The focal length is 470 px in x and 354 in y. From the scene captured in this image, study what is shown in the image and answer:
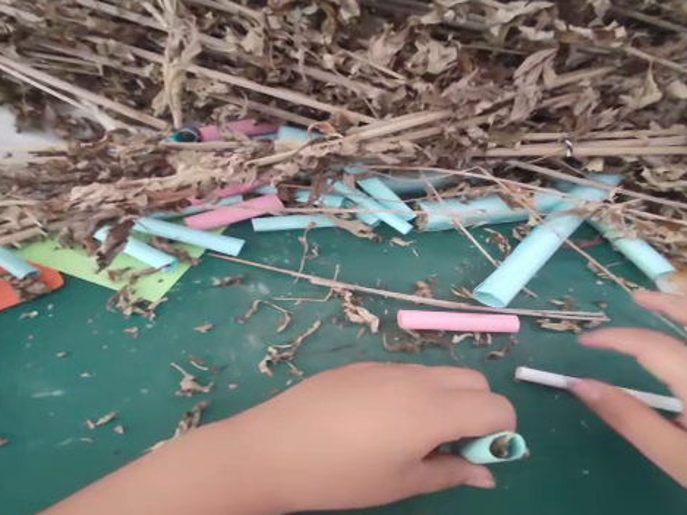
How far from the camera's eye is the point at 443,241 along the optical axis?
33.0 cm

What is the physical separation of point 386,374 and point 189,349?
12.7 centimetres

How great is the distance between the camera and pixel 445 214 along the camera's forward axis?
312 mm

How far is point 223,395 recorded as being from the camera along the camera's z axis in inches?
9.71

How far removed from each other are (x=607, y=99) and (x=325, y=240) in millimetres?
215

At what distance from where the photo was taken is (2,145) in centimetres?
32.7

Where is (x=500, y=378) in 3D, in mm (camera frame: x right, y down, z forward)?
(90, 92, 266)

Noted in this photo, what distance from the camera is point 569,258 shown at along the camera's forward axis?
1.066ft

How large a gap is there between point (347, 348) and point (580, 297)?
0.533 feet

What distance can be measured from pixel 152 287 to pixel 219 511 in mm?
174

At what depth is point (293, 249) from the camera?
0.31m

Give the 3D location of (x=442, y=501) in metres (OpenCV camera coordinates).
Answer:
(0.048, 0.156, 0.222)

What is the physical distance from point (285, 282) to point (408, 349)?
9.4 cm

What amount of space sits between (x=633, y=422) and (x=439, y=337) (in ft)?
0.35

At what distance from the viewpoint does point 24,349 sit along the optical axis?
0.854 ft

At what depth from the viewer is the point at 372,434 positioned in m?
0.17

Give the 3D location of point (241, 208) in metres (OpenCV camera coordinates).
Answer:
(-0.069, -0.044, 0.318)

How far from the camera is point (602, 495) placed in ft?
0.76
